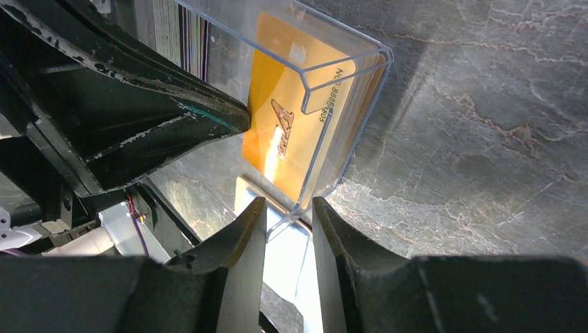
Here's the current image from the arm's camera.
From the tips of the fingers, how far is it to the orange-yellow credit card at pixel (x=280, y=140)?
3.2cm
